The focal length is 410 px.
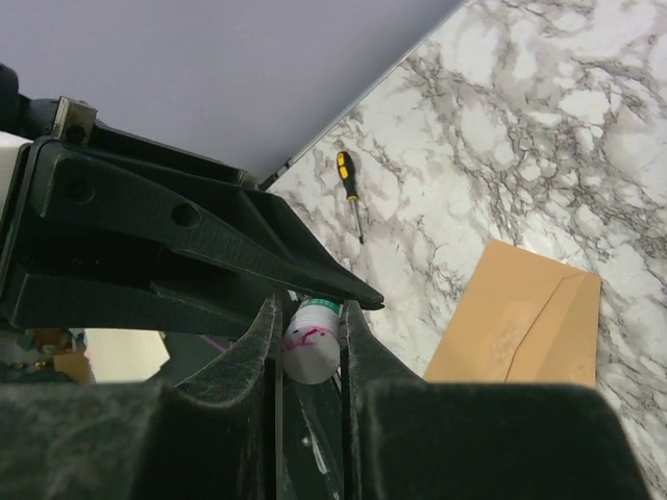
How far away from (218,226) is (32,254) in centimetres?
6.0

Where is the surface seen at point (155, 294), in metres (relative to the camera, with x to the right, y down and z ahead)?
(-0.066, 0.015, 0.148)

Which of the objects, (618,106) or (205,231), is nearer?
(205,231)

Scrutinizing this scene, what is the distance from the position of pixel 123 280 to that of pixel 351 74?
0.64 metres

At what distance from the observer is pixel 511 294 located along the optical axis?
18.74 inches

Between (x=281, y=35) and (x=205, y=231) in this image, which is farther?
(x=281, y=35)

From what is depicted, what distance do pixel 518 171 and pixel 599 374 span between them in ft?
0.82

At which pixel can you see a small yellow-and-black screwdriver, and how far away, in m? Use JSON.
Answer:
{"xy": [351, 192], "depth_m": 0.634}

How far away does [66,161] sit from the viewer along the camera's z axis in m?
0.12

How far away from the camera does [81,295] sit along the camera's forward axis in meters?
0.14

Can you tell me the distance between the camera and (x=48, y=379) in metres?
1.74

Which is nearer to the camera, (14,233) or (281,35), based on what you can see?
(14,233)

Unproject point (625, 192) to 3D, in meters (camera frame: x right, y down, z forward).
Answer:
(0.314, -0.066, 0.438)

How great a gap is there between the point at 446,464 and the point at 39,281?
5.64 inches

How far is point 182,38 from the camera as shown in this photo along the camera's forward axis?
1.790ft

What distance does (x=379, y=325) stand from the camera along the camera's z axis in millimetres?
563

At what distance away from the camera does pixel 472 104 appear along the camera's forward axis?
1.863ft

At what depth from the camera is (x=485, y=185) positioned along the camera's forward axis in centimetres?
52.9
